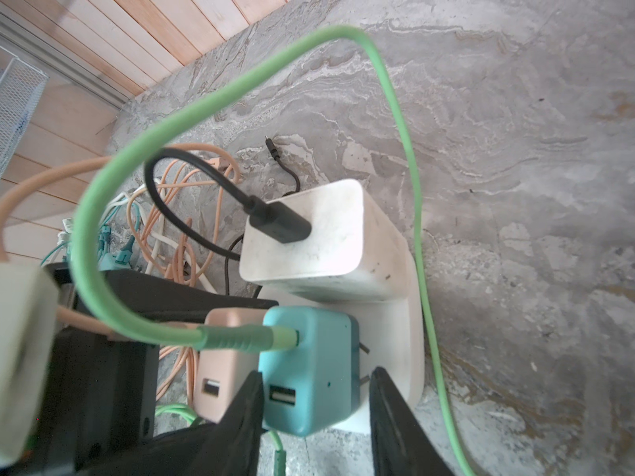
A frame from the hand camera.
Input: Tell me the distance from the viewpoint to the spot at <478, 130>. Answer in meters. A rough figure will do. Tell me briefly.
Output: The distance between the lens and the spot at <478, 130> is 0.16m.
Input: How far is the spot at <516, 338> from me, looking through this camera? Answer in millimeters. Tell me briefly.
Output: Along the camera's viewing axis, the spot at <516, 338> is 125mm out.
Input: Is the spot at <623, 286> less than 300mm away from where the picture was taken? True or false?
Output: true
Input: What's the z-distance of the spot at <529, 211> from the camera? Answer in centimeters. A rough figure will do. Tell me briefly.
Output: The z-distance from the camera to the spot at <529, 211> is 13cm.
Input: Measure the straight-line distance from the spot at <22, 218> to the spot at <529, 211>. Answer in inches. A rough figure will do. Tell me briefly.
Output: Between the spot at <22, 218> and the spot at <529, 211>, the distance is 34in.
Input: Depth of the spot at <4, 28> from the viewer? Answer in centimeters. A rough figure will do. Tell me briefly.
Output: Measured from the camera, the spot at <4, 28> is 50cm away.
